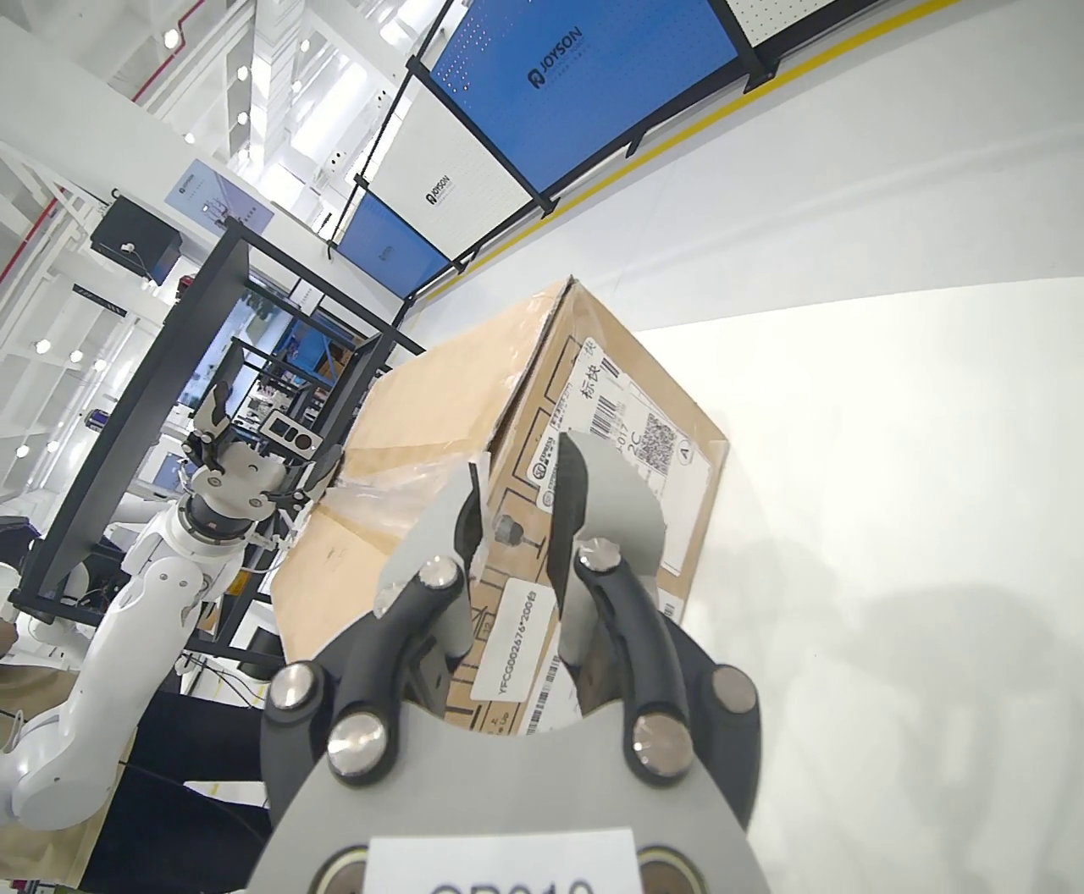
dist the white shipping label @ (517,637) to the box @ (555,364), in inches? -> 5.0
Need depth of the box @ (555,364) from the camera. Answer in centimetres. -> 19.1
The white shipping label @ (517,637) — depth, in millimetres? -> 188
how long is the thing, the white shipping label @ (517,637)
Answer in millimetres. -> 53
